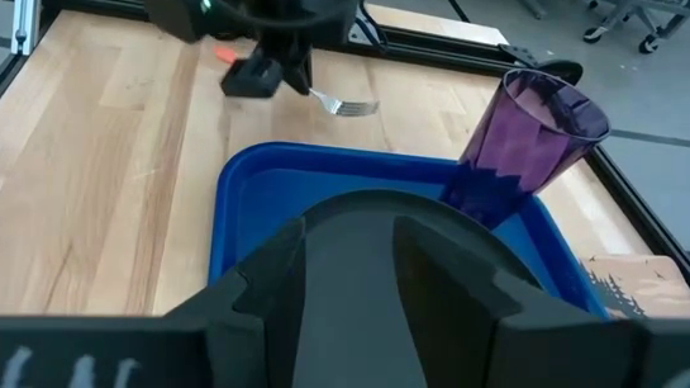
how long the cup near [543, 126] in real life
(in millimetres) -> 146
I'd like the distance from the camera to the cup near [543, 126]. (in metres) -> 0.302
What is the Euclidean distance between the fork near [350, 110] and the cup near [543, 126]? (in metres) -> 0.242
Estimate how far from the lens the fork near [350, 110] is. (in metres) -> 0.507
